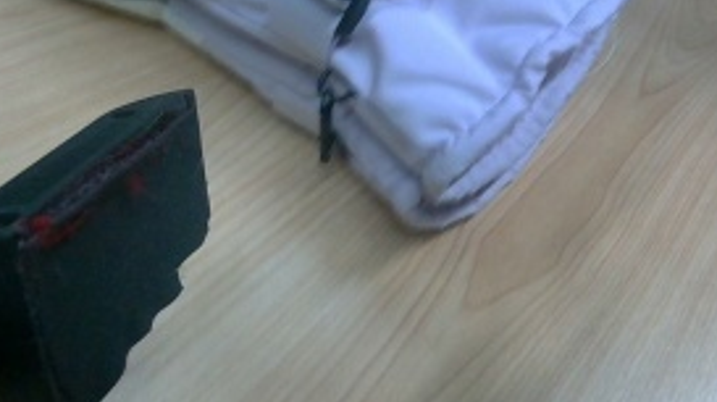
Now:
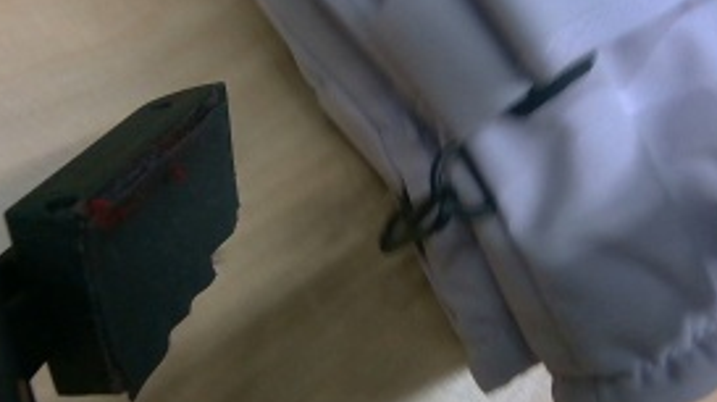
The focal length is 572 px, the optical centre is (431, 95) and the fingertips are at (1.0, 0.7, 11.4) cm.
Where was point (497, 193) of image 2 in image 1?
[352, 84]
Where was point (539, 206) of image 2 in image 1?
[372, 76]
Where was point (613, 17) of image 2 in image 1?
out of view
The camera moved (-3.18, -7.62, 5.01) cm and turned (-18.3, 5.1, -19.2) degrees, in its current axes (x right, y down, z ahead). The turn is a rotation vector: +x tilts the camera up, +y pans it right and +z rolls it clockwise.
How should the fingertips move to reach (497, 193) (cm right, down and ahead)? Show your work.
Same point in image 1: (352, 84)
Lens distortion: small
Without the rotation = (352, 84) rotated by (18.3, -5.1, 19.2) degrees = (334, -142)
Parallax in y = -142 − 193 = -335 px
Pixels from centre = -142 − 95 = -237 px
Depth = (focal length × move down − pixels from centre × move ahead) ÷ parallax = (572 × (-7.62) − (-237) × 5.01) ÷ (-335) = (-4358.64 − (-1187.37)) ÷ (-335) = -3171.27 ÷ (-335) = 9.5 cm
Right of the camera = (x − centre x) × depth ÷ focal length = (497 − 431) × 9.5 ÷ 572 = 1.1 cm
Down from the camera = (y − centre y) × depth ÷ focal length = (193 − 95) × 9.5 ÷ 572 = 1.6 cm
From the fingertips = (right, down, depth) − fingertips = (1.1, 1.6, 9.5) − (1.0, 0.7, 11.4) = (0.1, 0.9, -1.9) cm
Between the fingers? yes
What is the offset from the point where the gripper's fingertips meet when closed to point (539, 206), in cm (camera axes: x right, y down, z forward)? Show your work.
Same point in image 1: (372, 76)
Lens distortion: small
Without the rotation = (372, 76) rotated by (18.3, -5.1, 19.2) degrees = (357, -143)
Parallax in y = -143 − 206 = -349 px
Pixels from centre = -143 − 95 = -238 px
Depth = (focal length × move down − pixels from centre × move ahead) ÷ parallax = (572 × (-7.62) − (-238) × 5.01) ÷ (-349) = (-4358.64 − (-1192.38)) ÷ (-349) = -3166.26 ÷ (-349) = 9.1 cm
Right of the camera = (x − centre x) × depth ÷ focal length = (539 − 431) × 9.1 ÷ 572 = 1.7 cm
Down from the camera = (y − centre y) × depth ÷ focal length = (206 − 95) × 9.1 ÷ 572 = 1.8 cm
From the fingertips = (right, down, depth) − fingertips = (1.7, 1.8, 9.1) − (1.0, 0.7, 11.4) = (0.7, 1.1, -2.3) cm
Between the fingers? yes
